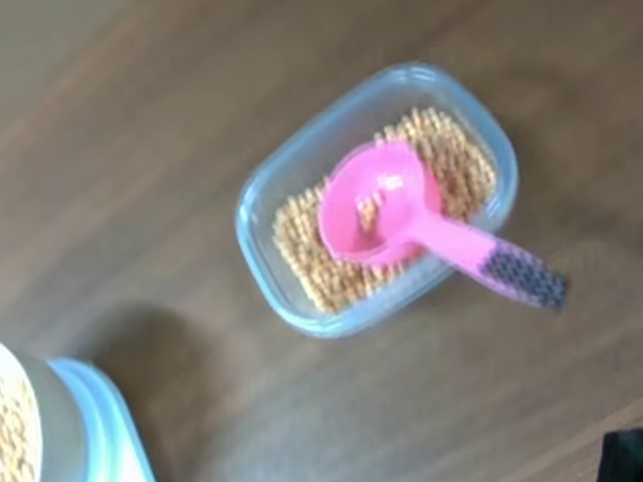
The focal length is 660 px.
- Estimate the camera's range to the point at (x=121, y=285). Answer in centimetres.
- The depth is 52.8 centimetres.
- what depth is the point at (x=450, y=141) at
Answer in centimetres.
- Around 39.7 centimetres.
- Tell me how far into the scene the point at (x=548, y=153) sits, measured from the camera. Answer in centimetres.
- Its depth is about 40.7 centimetres.
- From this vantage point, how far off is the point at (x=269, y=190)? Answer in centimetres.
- It's roughly 41.1 centimetres from the lens.
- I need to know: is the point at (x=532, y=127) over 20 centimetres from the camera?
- Yes.
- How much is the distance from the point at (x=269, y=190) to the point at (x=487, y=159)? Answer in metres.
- roughly 0.132 metres
